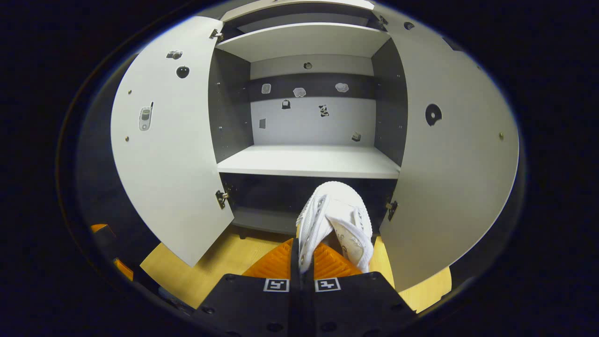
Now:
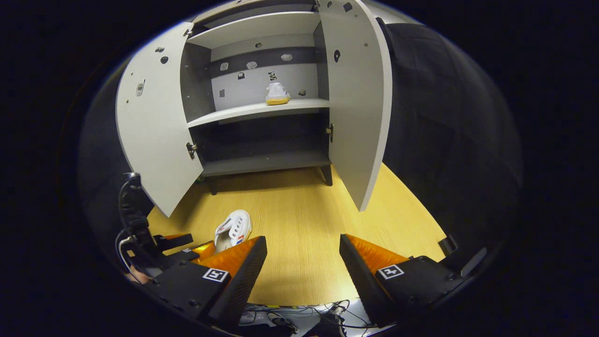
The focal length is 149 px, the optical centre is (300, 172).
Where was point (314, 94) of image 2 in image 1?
[370, 141]
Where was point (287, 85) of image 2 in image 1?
[340, 126]
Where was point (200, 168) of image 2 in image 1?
[230, 216]
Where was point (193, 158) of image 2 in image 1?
[223, 207]
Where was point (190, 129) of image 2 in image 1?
[221, 174]
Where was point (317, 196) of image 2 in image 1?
hidden
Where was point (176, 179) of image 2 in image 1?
[202, 233]
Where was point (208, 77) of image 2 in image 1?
[246, 101]
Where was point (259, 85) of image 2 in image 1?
[307, 120]
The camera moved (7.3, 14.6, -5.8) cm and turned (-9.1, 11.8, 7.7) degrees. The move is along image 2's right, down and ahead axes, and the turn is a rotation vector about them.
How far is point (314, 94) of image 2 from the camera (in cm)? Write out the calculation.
In image 1: (370, 141)
Lens distortion: too large to triangulate
Depth by eye ≈ 59.6 cm
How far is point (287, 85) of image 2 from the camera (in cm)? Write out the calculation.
In image 1: (340, 126)
Lens distortion: too large to triangulate
Depth by eye ≈ 56.5 cm
